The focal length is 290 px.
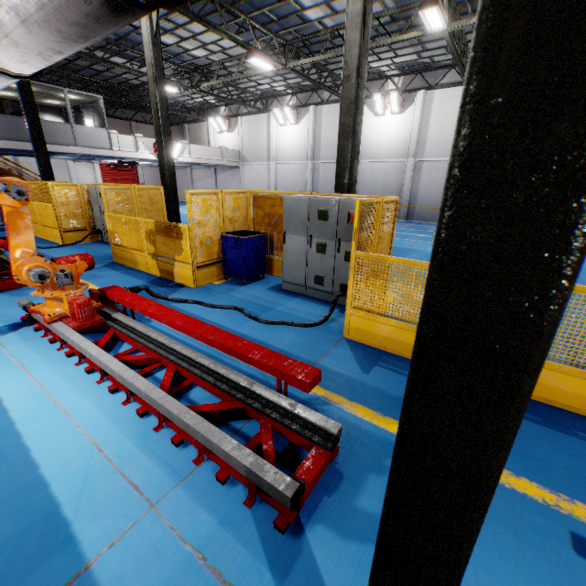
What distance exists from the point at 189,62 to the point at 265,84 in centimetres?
602

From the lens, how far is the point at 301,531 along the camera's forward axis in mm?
2213

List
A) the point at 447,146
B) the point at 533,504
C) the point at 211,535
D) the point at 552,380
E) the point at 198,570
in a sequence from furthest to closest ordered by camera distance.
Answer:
1. the point at 447,146
2. the point at 552,380
3. the point at 533,504
4. the point at 211,535
5. the point at 198,570

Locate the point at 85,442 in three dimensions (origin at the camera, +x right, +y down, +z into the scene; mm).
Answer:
(-2060, 1487, 2910)

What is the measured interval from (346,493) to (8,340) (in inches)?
219

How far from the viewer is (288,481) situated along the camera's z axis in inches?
85.8

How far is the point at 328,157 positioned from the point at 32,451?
2431 centimetres

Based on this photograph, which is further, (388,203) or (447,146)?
(447,146)

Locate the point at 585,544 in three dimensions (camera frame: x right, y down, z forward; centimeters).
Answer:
(217, 186, 217)

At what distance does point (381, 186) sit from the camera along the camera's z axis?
21.4 m

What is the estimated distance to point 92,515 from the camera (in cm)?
229

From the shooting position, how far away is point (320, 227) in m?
6.11

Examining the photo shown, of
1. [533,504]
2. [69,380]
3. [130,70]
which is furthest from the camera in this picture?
[130,70]

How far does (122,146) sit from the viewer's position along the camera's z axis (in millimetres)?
19828

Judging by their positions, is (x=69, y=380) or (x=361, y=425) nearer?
(x=361, y=425)

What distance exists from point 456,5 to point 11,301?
17.7m

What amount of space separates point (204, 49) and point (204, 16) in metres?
3.52

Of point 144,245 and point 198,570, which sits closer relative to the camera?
point 198,570

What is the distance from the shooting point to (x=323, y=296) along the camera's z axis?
259 inches

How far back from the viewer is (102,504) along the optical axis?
2359mm

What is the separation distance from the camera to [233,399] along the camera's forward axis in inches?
129

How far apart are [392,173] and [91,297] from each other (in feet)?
67.8

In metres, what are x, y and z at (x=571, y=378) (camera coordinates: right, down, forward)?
(3.22, 0.99, 3.39)
